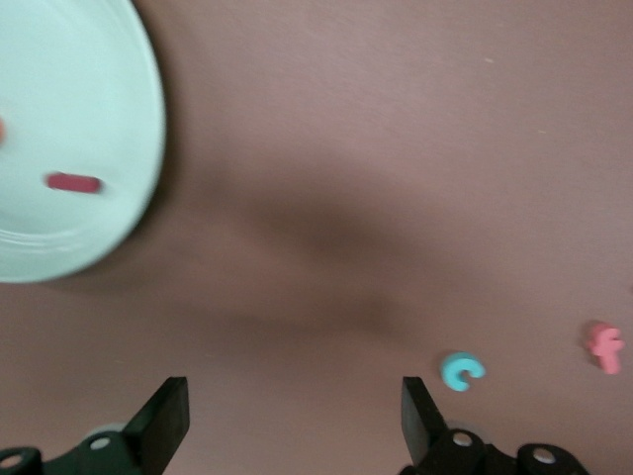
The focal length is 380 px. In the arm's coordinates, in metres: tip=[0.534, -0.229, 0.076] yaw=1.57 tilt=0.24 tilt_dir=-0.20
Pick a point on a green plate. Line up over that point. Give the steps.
Green plate: pixel (82, 104)
Where the gripper would land: (309, 297)
Error right in the picture ≈ -0.123 m
Error up in the picture ≈ 0.118 m
Picture right, in the arm's axes = (cos(yaw), sin(yaw)) = (cos(1.57), sin(1.57)) = (0.001, 1.000)
Picture up, in the arm's axes = (-sin(yaw), cos(yaw)) = (-1.000, 0.001)
Move = error right × picture right + error up × picture up = -0.123 × (0.001, 1.000) + 0.118 × (-1.000, 0.001) = (-0.118, -0.123) m
Target = tip + move = (0.534, -0.229) + (-0.118, -0.123) = (0.416, -0.352) m
Length of the move = √((-0.118)² + (-0.123)²) = 0.170 m
Lined up already (within 0.02 m)? 0.170 ≥ 0.02, so no
